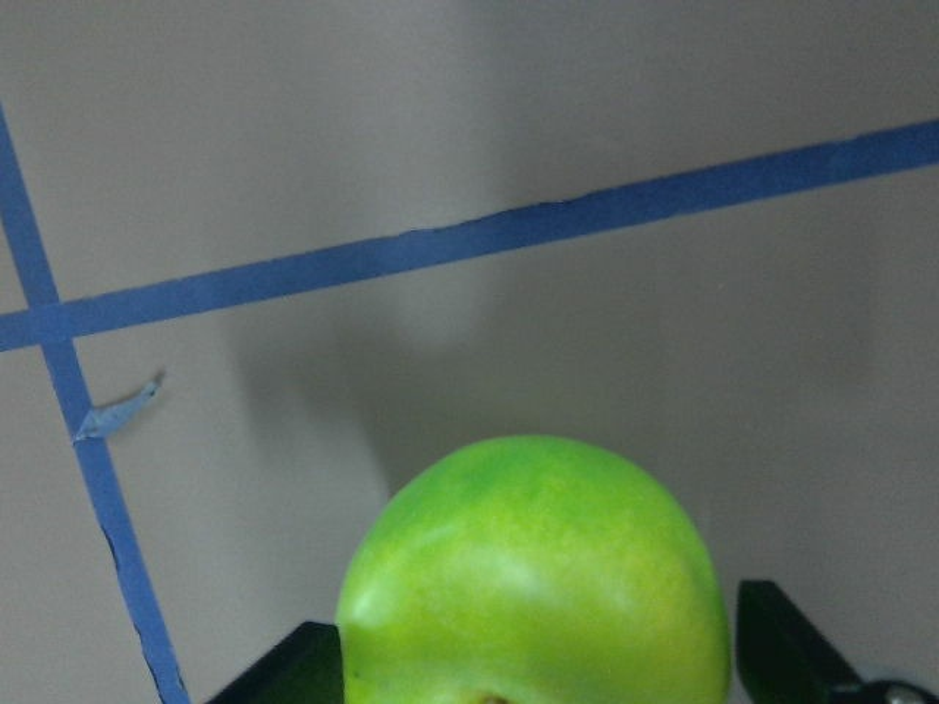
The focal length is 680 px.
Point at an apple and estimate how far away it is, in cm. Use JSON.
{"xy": [533, 572], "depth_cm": 13.7}
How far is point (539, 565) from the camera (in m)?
0.14
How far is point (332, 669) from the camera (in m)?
0.14
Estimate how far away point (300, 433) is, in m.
0.18
